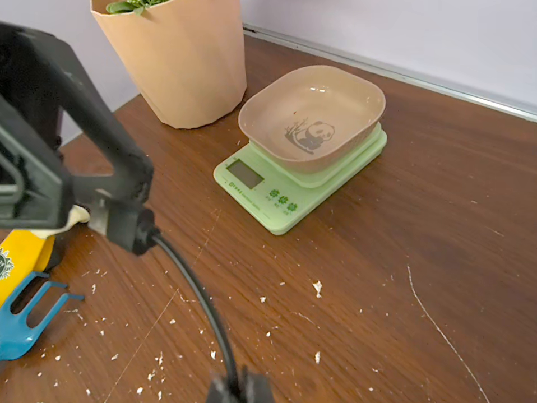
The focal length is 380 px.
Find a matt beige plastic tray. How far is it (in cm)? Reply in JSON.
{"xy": [315, 112], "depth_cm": 47.8}
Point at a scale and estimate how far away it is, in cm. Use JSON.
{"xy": [278, 194], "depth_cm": 42.6}
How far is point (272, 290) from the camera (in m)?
0.374
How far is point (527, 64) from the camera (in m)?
0.427
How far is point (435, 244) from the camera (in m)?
0.362
